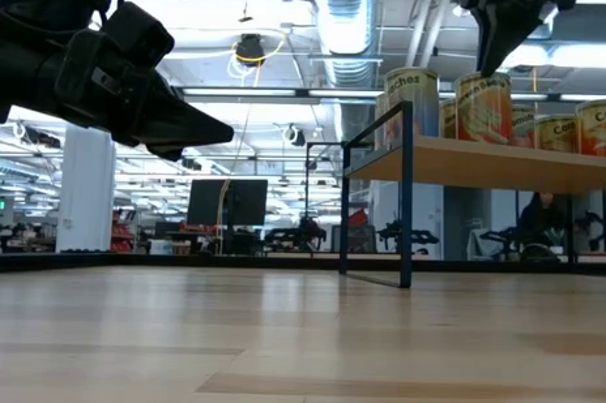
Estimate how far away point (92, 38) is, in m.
0.285
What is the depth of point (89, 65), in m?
0.284
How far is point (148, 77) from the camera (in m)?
0.342
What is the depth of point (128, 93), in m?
0.339
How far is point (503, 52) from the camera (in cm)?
47.5
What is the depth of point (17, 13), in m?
0.348
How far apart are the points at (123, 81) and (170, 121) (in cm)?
4.5
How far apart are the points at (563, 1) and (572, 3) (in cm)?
0.9
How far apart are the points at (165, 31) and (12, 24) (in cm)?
12.1
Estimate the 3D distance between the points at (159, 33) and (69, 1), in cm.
7.4
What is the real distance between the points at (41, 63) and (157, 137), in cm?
11.0
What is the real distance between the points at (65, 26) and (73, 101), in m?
0.135
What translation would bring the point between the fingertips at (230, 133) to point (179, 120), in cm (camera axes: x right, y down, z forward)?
-3.9, -0.9, -1.5
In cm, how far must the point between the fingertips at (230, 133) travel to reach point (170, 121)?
5.0
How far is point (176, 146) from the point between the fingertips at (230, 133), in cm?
5.4
